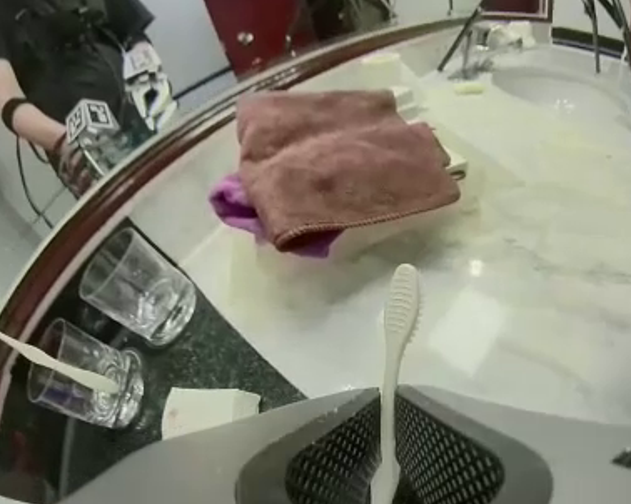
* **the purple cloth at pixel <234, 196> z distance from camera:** 18.8 centimeters
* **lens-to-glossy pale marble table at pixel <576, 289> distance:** 12.3 centimeters
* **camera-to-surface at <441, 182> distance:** 16.8 centimeters
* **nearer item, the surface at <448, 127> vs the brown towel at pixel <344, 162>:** The brown towel at pixel <344, 162>
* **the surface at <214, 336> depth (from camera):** 23.0 centimeters
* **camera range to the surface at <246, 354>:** 20.5 centimeters
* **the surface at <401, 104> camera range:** 24.4 centimeters
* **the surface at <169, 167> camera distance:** 26.7 centimeters
